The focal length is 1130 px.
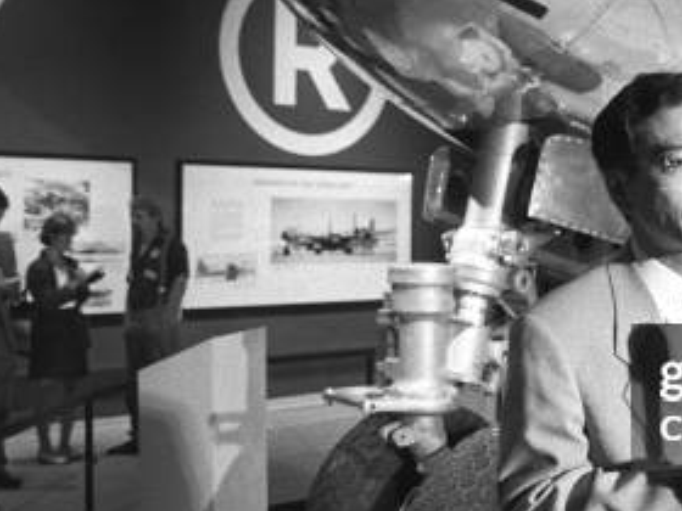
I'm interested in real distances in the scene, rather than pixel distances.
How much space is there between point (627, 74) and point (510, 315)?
0.85 metres

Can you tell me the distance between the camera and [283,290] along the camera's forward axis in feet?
25.4

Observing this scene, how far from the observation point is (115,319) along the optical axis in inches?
277

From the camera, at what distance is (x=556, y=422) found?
1132 mm

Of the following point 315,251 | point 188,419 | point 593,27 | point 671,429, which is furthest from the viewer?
point 315,251

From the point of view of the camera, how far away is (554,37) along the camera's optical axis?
95.1 inches

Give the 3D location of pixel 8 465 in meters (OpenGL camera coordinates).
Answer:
(-1.65, -1.06, -5.99)

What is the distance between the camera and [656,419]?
1147mm

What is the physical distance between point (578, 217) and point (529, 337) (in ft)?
5.05

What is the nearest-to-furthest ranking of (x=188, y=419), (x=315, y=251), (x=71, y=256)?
(x=188, y=419) → (x=71, y=256) → (x=315, y=251)

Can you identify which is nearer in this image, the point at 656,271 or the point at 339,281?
the point at 656,271

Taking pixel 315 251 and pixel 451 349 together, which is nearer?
pixel 451 349

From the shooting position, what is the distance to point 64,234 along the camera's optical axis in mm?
6168

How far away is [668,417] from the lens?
113 cm

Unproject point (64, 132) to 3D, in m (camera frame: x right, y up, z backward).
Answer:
(-1.58, 0.71, -6.82)

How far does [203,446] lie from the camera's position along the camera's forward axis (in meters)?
3.94

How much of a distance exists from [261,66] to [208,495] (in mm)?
4196

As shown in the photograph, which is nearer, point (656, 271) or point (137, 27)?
point (656, 271)

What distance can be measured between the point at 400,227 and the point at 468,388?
17.7ft

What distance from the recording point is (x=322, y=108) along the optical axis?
796 cm

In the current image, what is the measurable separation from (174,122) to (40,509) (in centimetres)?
284

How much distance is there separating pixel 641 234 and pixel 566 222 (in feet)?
4.77

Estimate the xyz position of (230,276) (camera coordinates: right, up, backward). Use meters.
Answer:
(-0.70, -0.13, -7.49)
